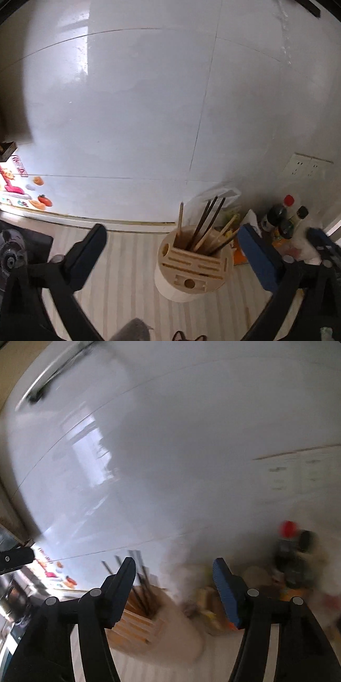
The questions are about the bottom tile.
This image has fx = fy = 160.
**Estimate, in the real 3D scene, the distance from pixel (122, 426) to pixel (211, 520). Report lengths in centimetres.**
22.5

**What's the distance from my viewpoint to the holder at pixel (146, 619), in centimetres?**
20.3

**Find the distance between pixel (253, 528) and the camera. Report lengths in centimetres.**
28.3

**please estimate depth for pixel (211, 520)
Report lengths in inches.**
11.4

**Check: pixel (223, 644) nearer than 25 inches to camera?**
yes

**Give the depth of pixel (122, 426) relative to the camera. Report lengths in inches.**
9.0

